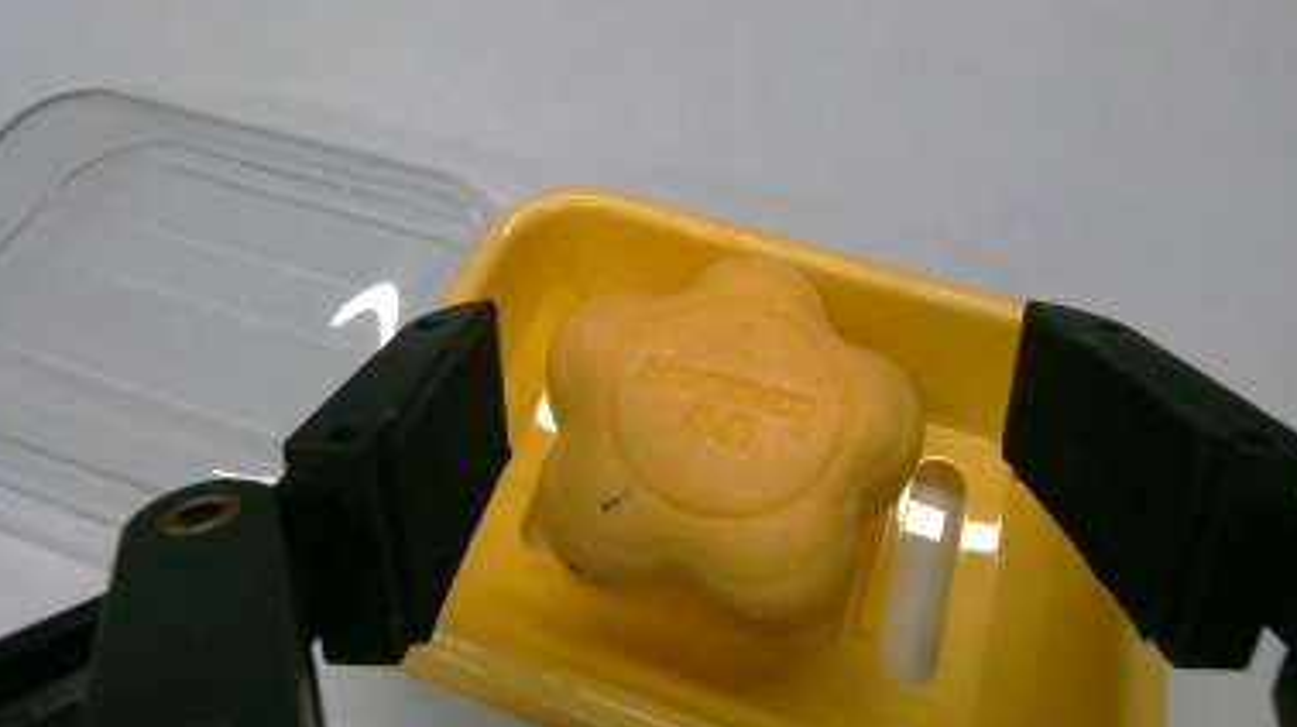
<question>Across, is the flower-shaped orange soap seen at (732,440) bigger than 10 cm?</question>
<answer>Nope.</answer>
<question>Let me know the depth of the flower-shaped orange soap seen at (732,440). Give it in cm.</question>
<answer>Approx. 11 cm.</answer>
